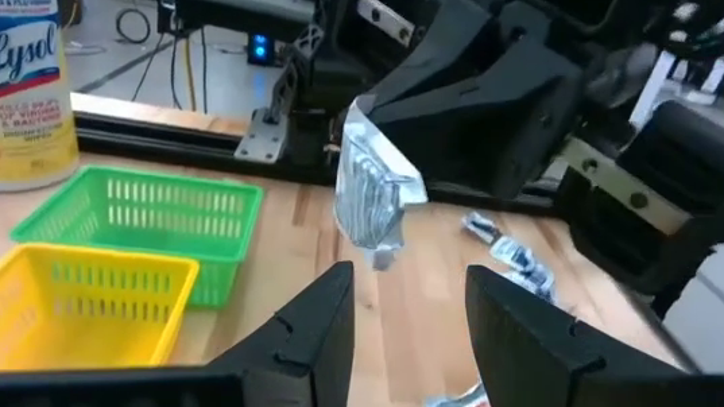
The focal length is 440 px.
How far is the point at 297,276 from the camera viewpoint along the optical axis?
15.47 inches

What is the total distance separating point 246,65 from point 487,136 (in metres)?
3.996

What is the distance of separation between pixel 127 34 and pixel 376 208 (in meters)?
4.586

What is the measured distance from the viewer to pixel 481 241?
50.5 cm

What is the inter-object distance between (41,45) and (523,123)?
0.426 meters

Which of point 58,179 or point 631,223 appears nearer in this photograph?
point 631,223

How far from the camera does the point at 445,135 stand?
0.148 meters

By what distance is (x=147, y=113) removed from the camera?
629 mm

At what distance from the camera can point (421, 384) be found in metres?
0.314

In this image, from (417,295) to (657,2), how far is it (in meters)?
0.298

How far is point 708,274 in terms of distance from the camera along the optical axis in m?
2.309

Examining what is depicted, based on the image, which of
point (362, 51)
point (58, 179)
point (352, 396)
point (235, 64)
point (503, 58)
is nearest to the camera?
point (503, 58)

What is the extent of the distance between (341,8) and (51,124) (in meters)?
0.354

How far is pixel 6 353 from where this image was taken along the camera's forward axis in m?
0.266

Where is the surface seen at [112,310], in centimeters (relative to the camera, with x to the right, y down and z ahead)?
(-17.4, 7.5, 30.9)

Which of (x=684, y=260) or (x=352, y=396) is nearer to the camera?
(x=684, y=260)

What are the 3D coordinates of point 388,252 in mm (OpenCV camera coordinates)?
(8, 14, 120)

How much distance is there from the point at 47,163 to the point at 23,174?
22mm

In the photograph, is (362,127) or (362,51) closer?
(362,127)

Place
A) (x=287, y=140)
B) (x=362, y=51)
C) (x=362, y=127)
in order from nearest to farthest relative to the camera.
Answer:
(x=362, y=127)
(x=362, y=51)
(x=287, y=140)

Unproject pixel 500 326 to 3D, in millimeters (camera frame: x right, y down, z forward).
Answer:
(27, 24, 83)

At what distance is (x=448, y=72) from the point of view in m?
0.156

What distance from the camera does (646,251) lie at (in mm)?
157
